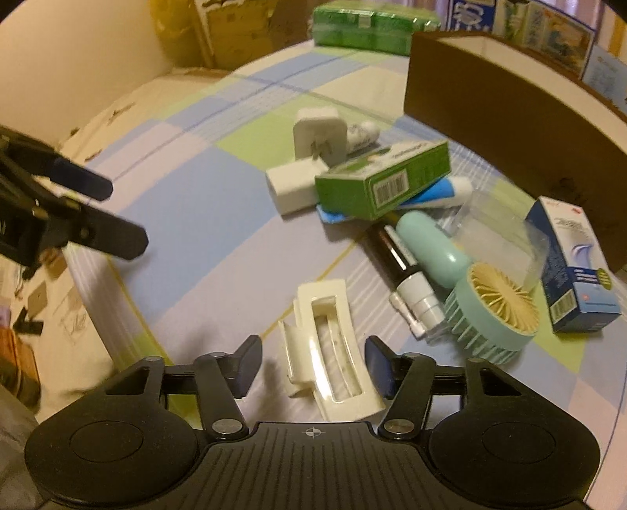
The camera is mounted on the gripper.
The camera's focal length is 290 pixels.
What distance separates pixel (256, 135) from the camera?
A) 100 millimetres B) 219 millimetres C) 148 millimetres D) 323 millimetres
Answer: D
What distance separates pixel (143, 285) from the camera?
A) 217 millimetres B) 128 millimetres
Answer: A
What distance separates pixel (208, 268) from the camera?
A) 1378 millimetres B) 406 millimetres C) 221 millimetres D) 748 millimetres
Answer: C
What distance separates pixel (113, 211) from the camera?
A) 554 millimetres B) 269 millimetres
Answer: B
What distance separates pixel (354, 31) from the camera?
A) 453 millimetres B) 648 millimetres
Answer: A
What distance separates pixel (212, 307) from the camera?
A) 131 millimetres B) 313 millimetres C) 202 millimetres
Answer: C
